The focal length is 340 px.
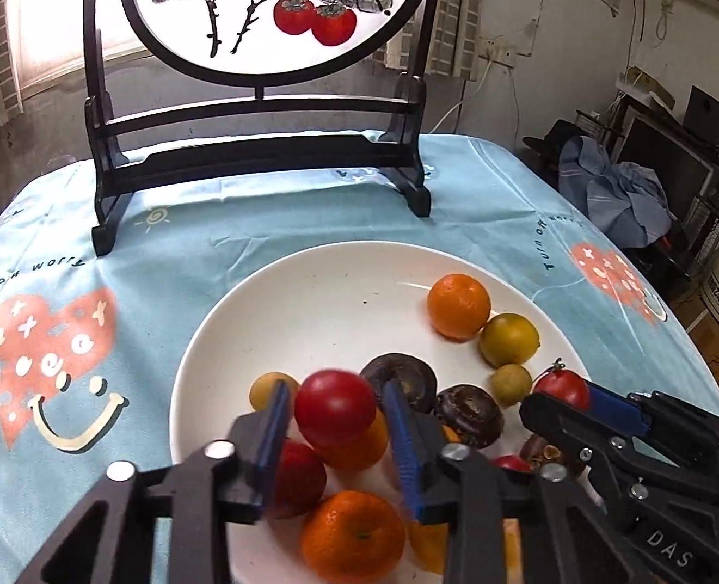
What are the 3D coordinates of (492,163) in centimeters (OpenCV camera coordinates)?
(22.6, -21.6, 50.2)

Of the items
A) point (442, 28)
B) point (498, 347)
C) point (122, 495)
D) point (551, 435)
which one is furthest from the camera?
point (442, 28)

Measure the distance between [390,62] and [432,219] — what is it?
1.829ft

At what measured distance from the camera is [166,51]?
0.740 feet

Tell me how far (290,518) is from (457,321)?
0.157m

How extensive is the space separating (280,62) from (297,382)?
289 millimetres

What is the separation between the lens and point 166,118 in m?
0.257

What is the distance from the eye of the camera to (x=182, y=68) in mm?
244

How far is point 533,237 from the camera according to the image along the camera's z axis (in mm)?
350

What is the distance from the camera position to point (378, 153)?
1.214 feet

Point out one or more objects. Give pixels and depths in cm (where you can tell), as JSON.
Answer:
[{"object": "window", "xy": [64, 39]}, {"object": "white plate", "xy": [336, 306], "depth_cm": 23.5}, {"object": "red tomato", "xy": [335, 406], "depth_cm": 10.4}]

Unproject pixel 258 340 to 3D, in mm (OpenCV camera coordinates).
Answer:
(-61, 30, 196)

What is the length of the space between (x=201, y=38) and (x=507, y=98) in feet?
3.670

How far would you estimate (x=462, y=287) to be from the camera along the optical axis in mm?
219

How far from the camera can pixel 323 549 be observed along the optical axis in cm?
10.0

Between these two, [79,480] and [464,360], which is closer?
[79,480]

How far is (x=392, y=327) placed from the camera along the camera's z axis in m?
0.234

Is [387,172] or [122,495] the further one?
[387,172]
